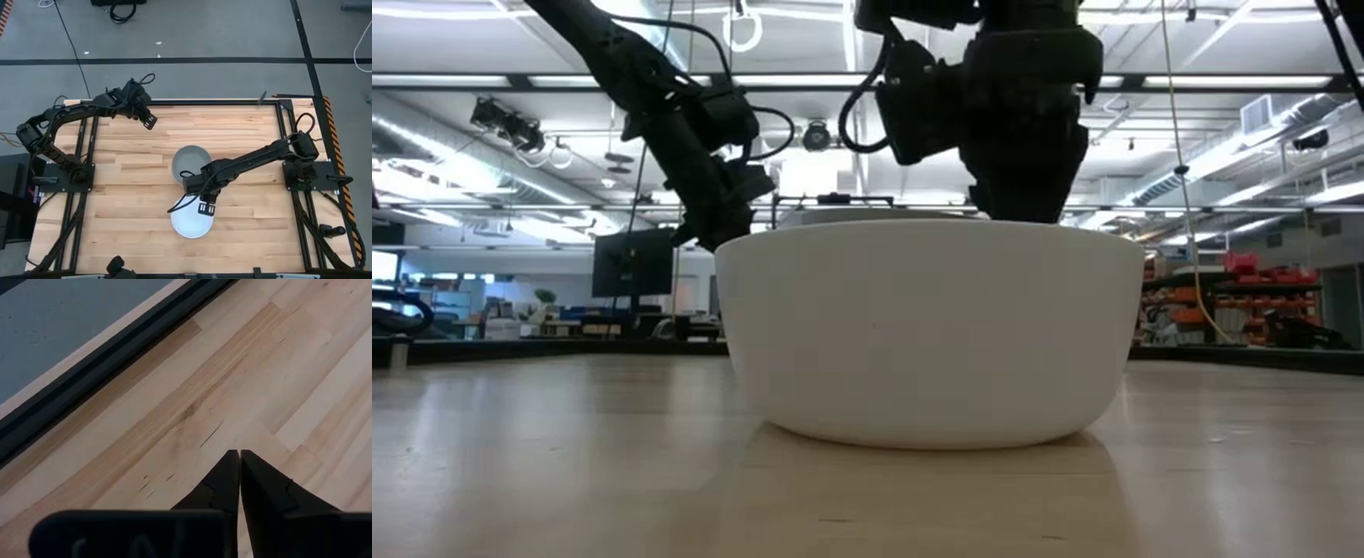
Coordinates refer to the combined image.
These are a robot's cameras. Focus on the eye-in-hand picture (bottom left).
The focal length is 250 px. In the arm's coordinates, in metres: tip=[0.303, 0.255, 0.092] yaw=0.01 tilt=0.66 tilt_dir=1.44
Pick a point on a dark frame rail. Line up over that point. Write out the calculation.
Dark frame rail: at (87, 380)
Going straight down, the gripper lands at: (218, 481)
Offset right in the image ≈ -0.107 m
Offset up in the image ≈ 0.075 m
Image right, in the arm's axes = (cos(yaw), sin(yaw)) = (cos(0.01), sin(0.01)) = (1.000, 0.010)
Image up, in the arm's axes = (-sin(yaw), cos(yaw)) = (-0.010, 1.000)
Move = offset right × image right + offset up × image up = -0.107 × (1.000, 0.010) + 0.075 × (-0.010, 1.000) = (-0.108, 0.074) m
Goal = tip + move = (0.303, 0.255) + (-0.108, 0.074) = (0.195, 0.329) m
Length of the move = √((-0.108)² + 0.074²) = 0.131 m
Lined up before moving (within 0.02 m)? 0.131 ≥ 0.02, so no
